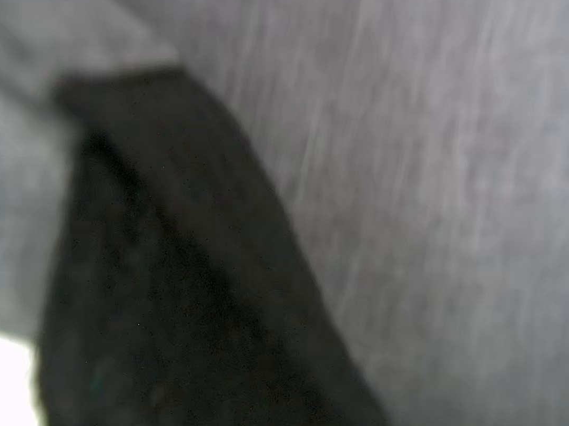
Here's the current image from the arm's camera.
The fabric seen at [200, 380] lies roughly 39 millimeters from the fingertips.
